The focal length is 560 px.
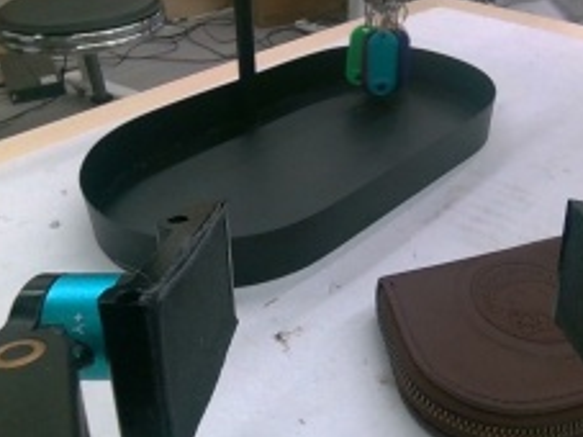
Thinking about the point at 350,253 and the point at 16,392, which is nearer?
the point at 16,392

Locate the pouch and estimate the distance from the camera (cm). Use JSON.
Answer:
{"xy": [496, 343], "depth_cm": 20.0}

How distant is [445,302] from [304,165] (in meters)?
0.17

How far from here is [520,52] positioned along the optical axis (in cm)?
52.1

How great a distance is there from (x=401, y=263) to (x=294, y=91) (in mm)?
204

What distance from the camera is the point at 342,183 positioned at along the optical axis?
1.128 ft

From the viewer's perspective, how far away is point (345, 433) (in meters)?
0.20

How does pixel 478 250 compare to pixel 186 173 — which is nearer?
pixel 478 250

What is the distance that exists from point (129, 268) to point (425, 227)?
0.16m

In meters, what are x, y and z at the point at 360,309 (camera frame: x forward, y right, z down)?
(0.256, 0.033, 0.042)

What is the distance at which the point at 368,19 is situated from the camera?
1.311 ft

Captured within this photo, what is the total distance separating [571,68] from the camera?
48.9 cm

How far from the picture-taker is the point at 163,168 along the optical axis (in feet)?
1.20

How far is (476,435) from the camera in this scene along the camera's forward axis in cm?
18.4

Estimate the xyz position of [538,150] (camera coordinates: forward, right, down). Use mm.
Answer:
(368, 169, -47)

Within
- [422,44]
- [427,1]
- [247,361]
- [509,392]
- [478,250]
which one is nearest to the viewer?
[509,392]

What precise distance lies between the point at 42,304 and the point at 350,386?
157mm

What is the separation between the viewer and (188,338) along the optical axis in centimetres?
8.7
